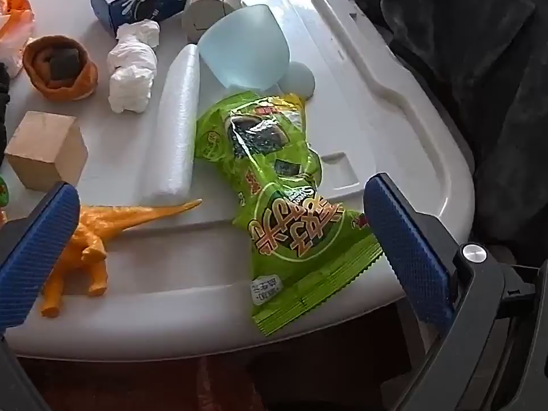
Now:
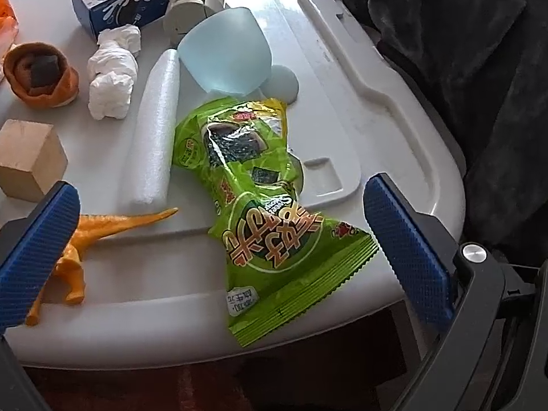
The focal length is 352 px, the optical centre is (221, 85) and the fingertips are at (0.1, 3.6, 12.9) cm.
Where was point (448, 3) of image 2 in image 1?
[459, 5]
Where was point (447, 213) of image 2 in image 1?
[457, 210]
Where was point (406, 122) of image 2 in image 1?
[418, 120]
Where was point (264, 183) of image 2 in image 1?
[286, 175]
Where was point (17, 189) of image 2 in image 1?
[38, 181]
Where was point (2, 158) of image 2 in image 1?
[24, 150]
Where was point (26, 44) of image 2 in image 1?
[45, 37]
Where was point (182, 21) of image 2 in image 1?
[200, 17]
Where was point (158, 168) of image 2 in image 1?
[182, 160]
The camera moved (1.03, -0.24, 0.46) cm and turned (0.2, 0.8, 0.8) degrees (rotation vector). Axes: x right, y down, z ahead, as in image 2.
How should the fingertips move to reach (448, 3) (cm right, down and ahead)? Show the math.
In image 1: (459, 5)
Lens distortion: too large to triangulate
Depth ≈ 25.4 cm
Right of the camera ≈ 19.7 cm
Down from the camera ≈ -7.1 cm
From the fingertips = (right, down, depth) - fingertips = (19.7, -7.1, 25.4) - (0.1, 3.6, 12.9) = (19.6, -10.7, 12.5) cm
Between the fingers? no
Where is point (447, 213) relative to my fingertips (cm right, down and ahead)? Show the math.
In image 1: (457, 210)
Lens distortion: too large to triangulate
Depth ≈ 18.1 cm
Right of the camera ≈ 14.5 cm
Down from the camera ≈ 8.3 cm
From the fingertips = (right, down, depth) - fingertips = (14.5, 8.3, 18.1) - (0.1, 3.6, 12.9) = (14.4, 4.7, 5.2) cm
Between the fingers? no
